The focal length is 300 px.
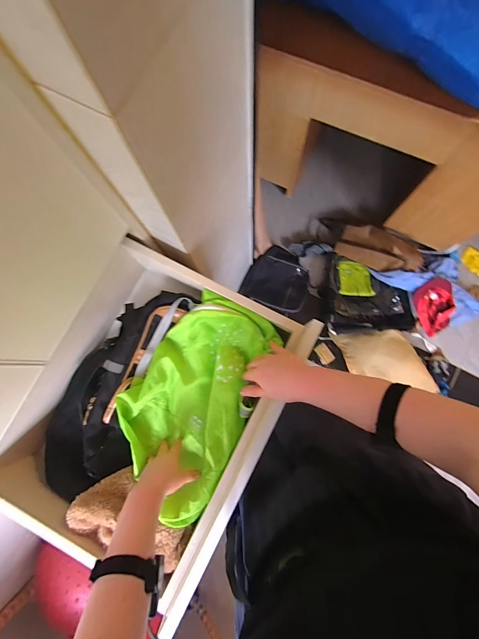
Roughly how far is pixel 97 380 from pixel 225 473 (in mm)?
360

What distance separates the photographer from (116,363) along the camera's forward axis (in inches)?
26.38

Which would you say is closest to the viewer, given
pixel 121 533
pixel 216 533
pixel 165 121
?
pixel 165 121

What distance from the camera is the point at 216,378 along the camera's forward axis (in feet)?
2.017

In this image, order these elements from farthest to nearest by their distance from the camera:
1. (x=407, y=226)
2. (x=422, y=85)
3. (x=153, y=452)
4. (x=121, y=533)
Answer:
(x=407, y=226)
(x=422, y=85)
(x=153, y=452)
(x=121, y=533)

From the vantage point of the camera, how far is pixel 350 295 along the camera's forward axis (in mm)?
1386

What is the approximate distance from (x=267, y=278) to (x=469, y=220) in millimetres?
839

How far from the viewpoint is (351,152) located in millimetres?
1403

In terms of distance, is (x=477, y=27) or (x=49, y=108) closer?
(x=49, y=108)

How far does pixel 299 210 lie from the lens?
154.7cm

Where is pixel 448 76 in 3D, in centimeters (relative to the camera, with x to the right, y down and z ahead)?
(54.7, -63.6, 77.8)

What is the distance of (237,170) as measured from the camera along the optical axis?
2.279 ft

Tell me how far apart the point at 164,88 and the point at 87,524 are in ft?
2.365

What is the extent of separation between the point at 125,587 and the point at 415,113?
128.0 centimetres

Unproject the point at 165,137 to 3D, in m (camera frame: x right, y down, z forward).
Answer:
(-0.097, -0.238, 0.387)

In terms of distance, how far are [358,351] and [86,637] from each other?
1233mm

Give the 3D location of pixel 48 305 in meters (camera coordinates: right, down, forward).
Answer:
(-0.323, -0.024, 0.503)

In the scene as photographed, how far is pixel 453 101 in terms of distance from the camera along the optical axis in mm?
822

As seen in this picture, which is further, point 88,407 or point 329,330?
point 329,330

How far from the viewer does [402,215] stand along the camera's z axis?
1.316m

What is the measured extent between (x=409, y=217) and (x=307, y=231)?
44.9 cm

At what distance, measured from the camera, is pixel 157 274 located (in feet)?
2.710
